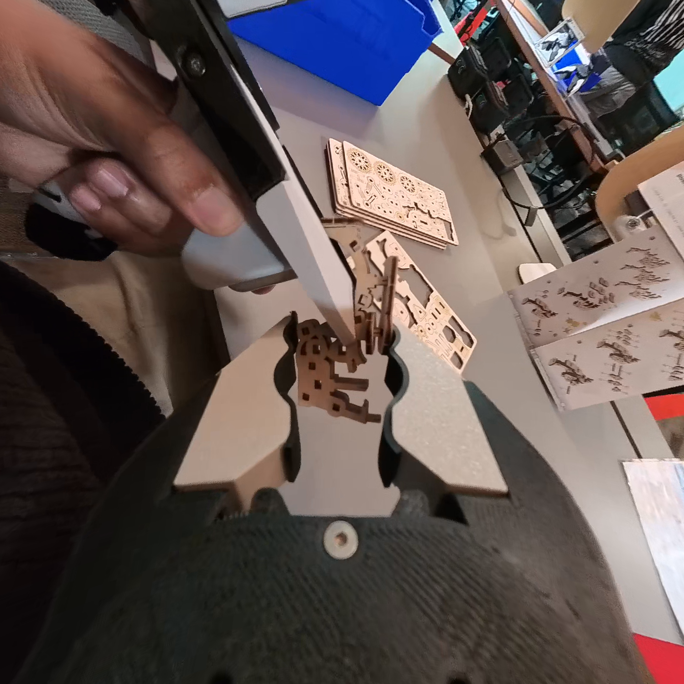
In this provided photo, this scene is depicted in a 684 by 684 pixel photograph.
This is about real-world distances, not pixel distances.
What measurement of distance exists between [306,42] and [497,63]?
508mm

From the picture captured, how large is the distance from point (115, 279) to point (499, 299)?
0.445 meters

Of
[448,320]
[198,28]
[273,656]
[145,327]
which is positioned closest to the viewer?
[273,656]

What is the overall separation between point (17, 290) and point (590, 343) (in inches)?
21.06

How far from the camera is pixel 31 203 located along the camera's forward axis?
0.130 m

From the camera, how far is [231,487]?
0.062 metres

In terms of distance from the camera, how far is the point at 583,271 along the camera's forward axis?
362 mm

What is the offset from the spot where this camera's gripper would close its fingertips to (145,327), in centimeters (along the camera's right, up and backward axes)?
(-16.4, -0.2, -8.7)

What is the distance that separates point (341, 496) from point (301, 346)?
124 millimetres

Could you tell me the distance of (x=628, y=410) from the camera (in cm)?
51.5

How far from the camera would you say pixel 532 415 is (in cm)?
34.9

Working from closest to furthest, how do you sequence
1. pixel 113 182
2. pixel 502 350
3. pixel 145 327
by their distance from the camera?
pixel 113 182
pixel 145 327
pixel 502 350

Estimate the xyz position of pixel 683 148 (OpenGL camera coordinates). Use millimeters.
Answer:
(380, 216, -319)

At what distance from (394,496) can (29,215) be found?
0.868 ft

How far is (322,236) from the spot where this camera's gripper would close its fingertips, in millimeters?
53

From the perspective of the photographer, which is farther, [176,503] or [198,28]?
[198,28]

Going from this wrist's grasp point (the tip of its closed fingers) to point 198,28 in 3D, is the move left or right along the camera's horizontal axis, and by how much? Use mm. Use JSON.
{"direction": "left", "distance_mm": 39}

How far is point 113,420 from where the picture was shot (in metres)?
0.162

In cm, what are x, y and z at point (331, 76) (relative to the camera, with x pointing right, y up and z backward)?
(-1.3, 32.9, -35.5)

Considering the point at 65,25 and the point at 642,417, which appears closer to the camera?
the point at 65,25

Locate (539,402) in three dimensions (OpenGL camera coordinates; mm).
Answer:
(252, -77, -367)

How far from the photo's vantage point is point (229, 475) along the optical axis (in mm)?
64

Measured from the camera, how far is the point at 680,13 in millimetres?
1611

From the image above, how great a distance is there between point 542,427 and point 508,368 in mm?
80

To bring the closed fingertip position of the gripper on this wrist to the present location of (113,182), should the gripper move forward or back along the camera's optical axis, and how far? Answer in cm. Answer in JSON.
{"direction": "back", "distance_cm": 4.0}

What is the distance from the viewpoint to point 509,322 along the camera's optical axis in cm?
39.7

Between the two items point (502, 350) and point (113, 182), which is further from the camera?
point (502, 350)
